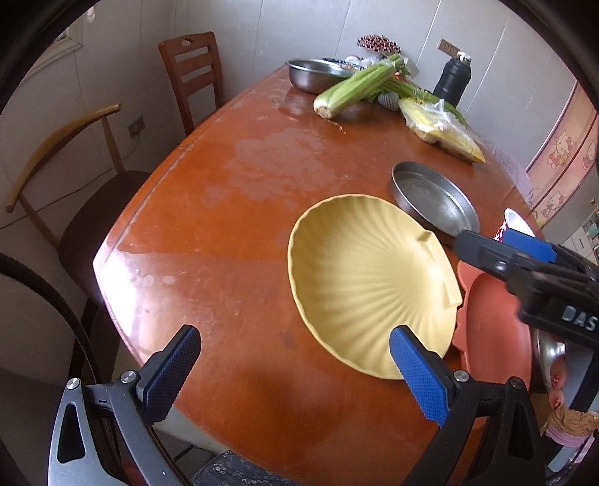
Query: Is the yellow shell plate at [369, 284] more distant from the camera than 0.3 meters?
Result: no
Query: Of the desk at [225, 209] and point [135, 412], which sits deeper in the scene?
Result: desk at [225, 209]
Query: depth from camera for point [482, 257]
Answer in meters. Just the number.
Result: 0.097
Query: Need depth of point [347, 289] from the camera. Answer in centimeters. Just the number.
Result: 17.1
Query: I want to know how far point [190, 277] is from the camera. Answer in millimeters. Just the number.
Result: 160
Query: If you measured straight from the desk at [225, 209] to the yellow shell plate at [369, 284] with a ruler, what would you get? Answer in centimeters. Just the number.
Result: 14.1
